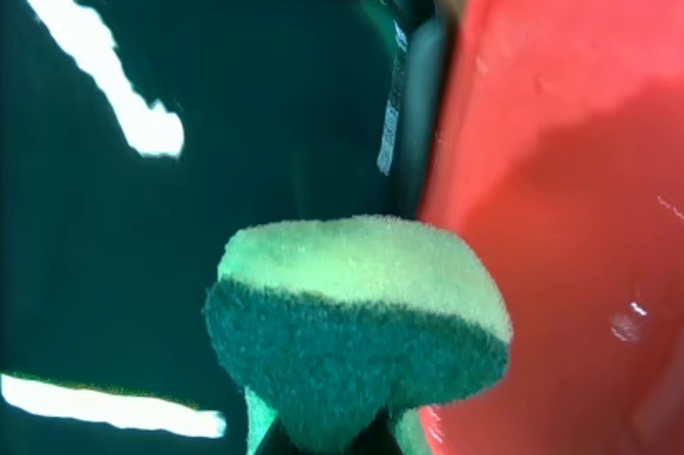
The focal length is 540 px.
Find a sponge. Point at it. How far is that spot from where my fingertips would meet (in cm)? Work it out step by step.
Where the fingertips would meet: pixel (330, 430), depth ≈ 9.5 cm
Sponge: pixel (359, 329), depth ≈ 7.8 cm
Ahead = object depth − fingertip depth = 7.8 − 9.5 = -1.7 cm
Right of the fingertips ≈ 0.4 cm
Down from the fingertips ≈ -2.1 cm
Straight-line distance = √(ahead² + right² + down²) = √((-1.7)² + 0.4² + (-2.1)²) = 2.7 cm
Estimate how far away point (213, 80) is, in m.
0.21
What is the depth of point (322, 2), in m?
0.21
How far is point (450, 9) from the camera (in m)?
0.21
